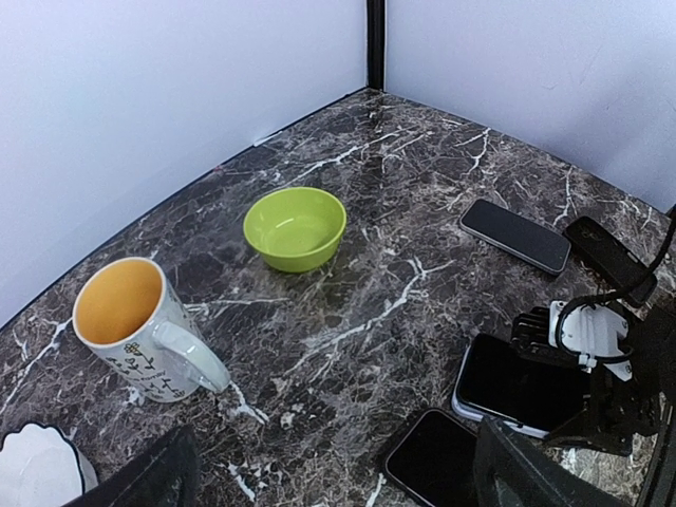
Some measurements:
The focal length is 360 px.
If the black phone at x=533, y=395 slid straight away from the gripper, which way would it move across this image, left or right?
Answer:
Right.
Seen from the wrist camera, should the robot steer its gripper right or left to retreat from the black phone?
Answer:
Left.
